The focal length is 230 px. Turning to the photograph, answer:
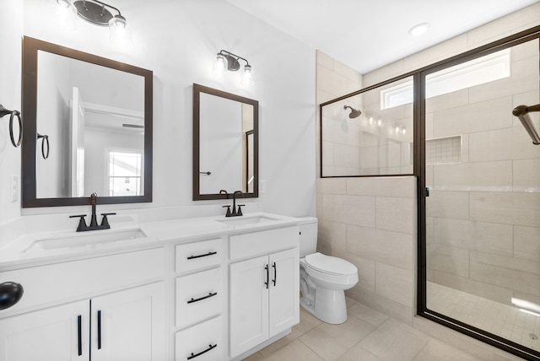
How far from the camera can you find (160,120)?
1667mm

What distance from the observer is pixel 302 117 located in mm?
2549

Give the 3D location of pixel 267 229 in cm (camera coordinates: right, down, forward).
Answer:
(-1, 33, 155)

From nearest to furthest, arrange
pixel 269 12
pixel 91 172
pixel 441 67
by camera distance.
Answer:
pixel 91 172
pixel 441 67
pixel 269 12

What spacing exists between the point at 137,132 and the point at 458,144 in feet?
8.83

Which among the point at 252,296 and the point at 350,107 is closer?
the point at 252,296

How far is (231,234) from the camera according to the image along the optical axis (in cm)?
138

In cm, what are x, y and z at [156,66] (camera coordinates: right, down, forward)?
(-81, -81, 167)

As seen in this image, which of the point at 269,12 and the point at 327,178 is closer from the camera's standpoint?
the point at 269,12

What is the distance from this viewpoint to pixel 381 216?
6.81 ft

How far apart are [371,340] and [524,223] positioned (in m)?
1.58

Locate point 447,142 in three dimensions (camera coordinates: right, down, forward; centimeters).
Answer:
(164, -36, 217)

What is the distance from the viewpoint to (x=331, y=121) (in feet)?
9.03

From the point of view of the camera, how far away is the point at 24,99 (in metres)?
1.24

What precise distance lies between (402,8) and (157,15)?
6.80 feet

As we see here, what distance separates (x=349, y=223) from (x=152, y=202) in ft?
5.86

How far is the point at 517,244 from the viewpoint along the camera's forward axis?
6.41 ft

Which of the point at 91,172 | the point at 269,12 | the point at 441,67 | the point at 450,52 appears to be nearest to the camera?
the point at 91,172

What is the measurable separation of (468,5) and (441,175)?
4.95 ft

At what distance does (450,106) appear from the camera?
223 centimetres

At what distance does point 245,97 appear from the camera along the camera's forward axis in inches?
82.6

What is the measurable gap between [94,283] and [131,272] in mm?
133
